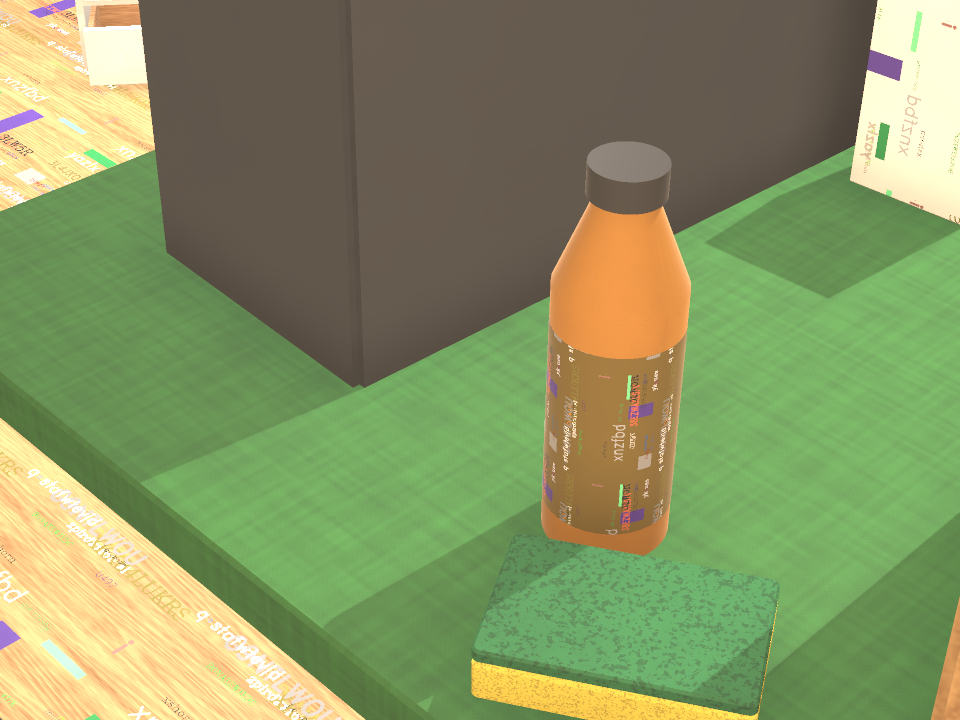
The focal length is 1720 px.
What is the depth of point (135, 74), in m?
2.638
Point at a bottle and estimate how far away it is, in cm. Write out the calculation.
Location: (615, 359)
Opposite edges: (548, 340), (684, 352)
Apparent span = √((684 - 548)² + (352 - 340)²) = 137 px
True span ≈ 5.1 cm
Depth = focal length · true span / apparent span = 1720 · 5.1 / 137 = 64.0 cm
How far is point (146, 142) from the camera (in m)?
2.521
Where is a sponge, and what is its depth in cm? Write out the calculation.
Location: (623, 635)
Opposite edges: (484, 613), (766, 665)
Apparent span = √((766 - 484)² + (665 - 613)²) = 287 px
True span ≈ 10.2 cm
Depth = focal length · true span / apparent span = 1720 · 10.2 / 287 = 61.1 cm
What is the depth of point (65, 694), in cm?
163.0
